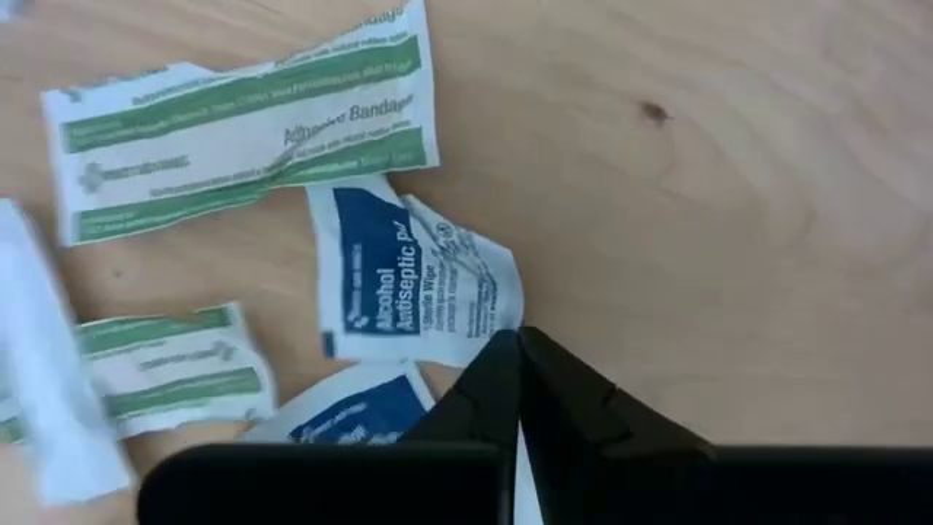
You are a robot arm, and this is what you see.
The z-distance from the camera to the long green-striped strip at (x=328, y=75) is 10 centimetres.
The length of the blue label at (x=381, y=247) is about 3 centimetres.
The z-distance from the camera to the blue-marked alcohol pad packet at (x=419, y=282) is 11 centimetres.
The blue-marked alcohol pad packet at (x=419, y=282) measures 5 centimetres across.
